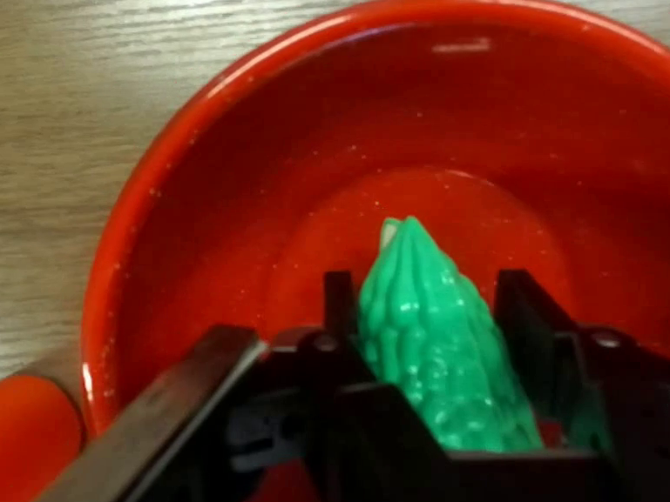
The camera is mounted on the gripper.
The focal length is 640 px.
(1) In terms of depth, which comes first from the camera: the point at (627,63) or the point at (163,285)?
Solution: the point at (627,63)
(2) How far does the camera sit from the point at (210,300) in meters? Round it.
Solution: 0.18 m
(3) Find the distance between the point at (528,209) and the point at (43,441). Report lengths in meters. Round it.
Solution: 0.15 m
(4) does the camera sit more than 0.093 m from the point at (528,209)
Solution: yes
